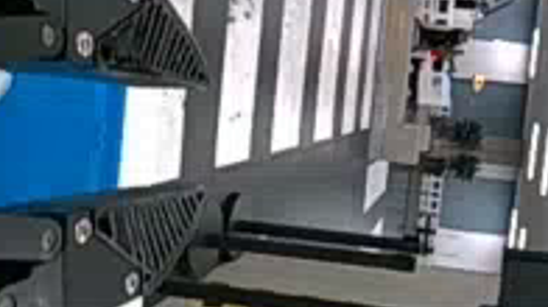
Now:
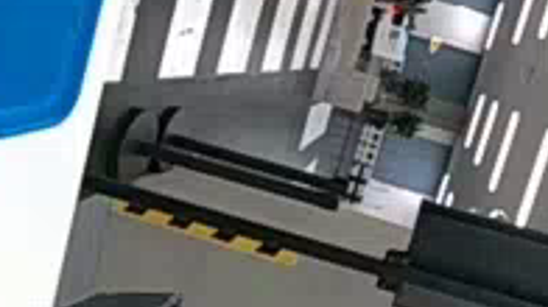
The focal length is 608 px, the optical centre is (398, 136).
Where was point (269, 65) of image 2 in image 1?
[321, 134]
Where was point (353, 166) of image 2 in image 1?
[419, 218]
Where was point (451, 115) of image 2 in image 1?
[508, 150]
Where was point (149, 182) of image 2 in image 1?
[222, 273]
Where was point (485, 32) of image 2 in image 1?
[526, 61]
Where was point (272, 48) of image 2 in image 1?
[321, 117]
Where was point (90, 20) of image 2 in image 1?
[114, 136]
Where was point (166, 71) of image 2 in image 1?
[222, 158]
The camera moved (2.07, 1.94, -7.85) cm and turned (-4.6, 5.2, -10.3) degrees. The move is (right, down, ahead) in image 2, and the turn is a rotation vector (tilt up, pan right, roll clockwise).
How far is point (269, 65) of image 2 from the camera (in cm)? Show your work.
In image 1: (321, 134)
Lens distortion: small
With the camera's turn undone = (321, 134) rotated by (4.6, -5.2, 10.3) degrees = (270, 66)
Shift in x = 270 - 269 = 1 px, too small to triangulate
Estimated depth: about 407.1 cm
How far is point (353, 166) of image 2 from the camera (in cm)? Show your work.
In image 1: (419, 218)
Lens distortion: small
With the camera's turn undone = (419, 218) rotated by (4.6, -5.2, 10.3) degrees = (354, 167)
Shift in x = 354 - 353 = 1 px, too small to triangulate
Estimated depth: about 903.1 cm
